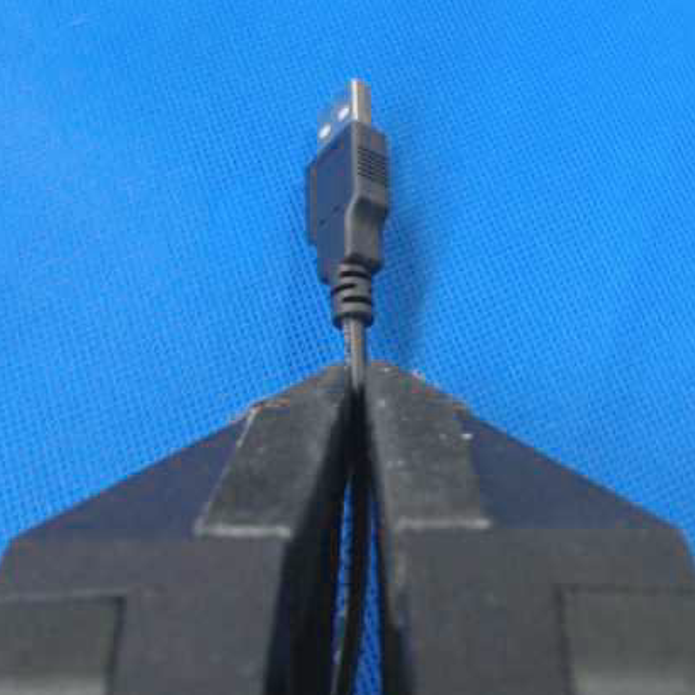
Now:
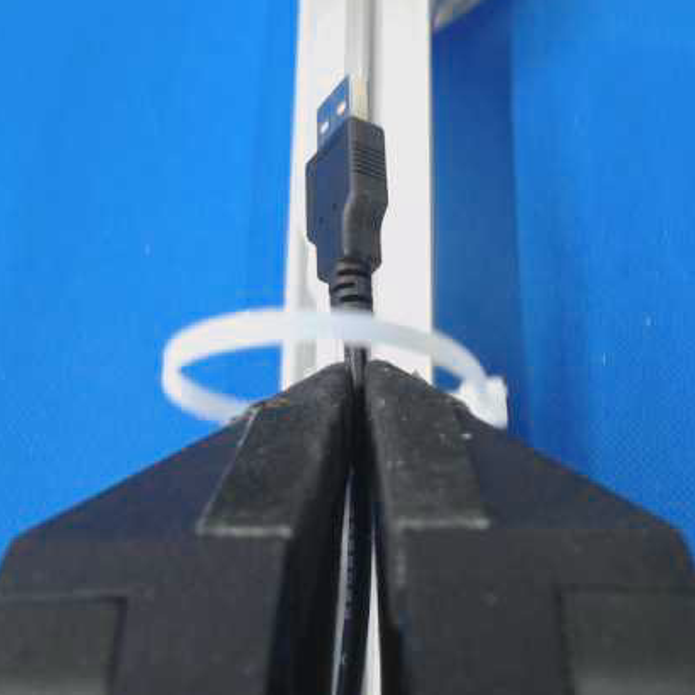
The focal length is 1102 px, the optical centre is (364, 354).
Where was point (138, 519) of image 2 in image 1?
on the gripper
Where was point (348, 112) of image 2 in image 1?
moved
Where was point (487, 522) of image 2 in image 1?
on the gripper
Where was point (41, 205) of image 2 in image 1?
[656, 215]
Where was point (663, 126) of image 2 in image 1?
out of view
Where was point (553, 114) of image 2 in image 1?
out of view
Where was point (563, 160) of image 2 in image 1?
out of view
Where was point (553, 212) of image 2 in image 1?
out of view
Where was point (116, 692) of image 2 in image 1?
on the gripper
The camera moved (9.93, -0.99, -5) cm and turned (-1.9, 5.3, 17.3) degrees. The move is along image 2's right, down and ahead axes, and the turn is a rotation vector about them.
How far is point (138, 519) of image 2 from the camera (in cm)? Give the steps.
In image 1: it moves with the camera, so can't triangulate
Depth: about 9.9 cm
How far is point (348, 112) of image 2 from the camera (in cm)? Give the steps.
In image 1: it moved, so can't triangulate
Depth: about 15.8 cm
